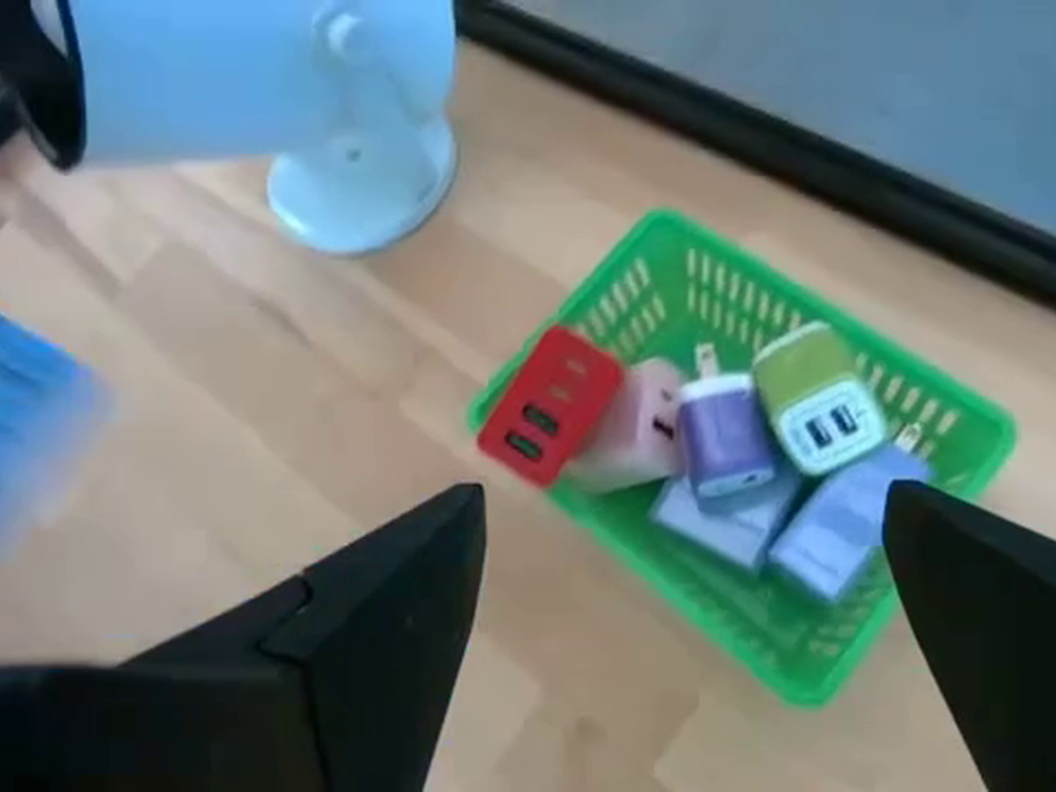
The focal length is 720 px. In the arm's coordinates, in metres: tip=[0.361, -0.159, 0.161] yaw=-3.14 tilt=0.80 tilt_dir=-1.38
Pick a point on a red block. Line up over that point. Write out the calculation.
Red block: pixel (546, 408)
Spot straight below the gripper: (743, 631)
Gap right in the image ≈ -0.053 m
Gap up in the image ≈ 0.058 m
Image right, in the arm's axes = (cos(yaw), sin(yaw)) = (cos(-3.14), sin(-3.14)) = (-1.000, -0.002)
Image up, in the arm's axes = (-sin(yaw), cos(yaw)) = (0.002, -1.000)
Move = gap right × image right + gap up × image up = -0.053 × (-1.000, -0.002) + 0.058 × (0.002, -1.000) = (0.053, -0.058) m
New position = tip + move = (0.361, -0.159) + (0.053, -0.058) = (0.414, -0.217) m
Distance to move = √(0.053² + (-0.058)²) = 0.079 m
Lined up before the move (within 0.02 m)? 0.079 ≥ 0.02, so no
